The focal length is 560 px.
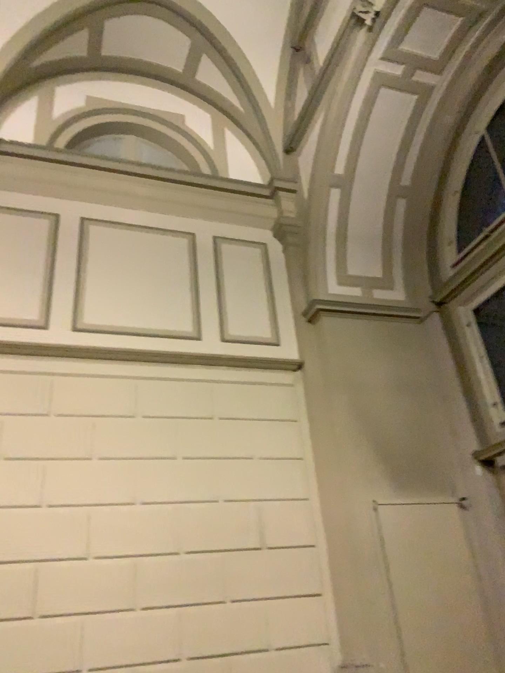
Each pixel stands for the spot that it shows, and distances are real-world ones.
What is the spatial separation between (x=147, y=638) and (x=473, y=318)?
3653mm

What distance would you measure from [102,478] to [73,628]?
100cm

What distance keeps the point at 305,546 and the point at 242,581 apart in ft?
1.93

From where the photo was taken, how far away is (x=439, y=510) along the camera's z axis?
448 centimetres

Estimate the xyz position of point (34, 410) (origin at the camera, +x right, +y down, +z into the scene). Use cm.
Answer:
(-167, 62, 432)

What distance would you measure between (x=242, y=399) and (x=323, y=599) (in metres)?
1.70

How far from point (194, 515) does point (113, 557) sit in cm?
66

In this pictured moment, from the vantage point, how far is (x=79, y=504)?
4082 millimetres

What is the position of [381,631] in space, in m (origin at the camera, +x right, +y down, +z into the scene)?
(0.94, 2.19, 4.08)

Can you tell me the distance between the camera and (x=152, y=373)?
4.79m

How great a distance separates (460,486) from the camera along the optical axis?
4695mm

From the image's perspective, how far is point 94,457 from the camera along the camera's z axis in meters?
4.28

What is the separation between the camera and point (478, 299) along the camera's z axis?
491 centimetres

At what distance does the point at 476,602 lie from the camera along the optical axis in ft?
13.9

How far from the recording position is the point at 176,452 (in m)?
4.51

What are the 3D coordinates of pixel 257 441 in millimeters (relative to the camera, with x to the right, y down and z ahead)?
(55, 951, 4773)

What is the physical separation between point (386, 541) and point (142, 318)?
8.93 feet

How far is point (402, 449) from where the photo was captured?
478 cm
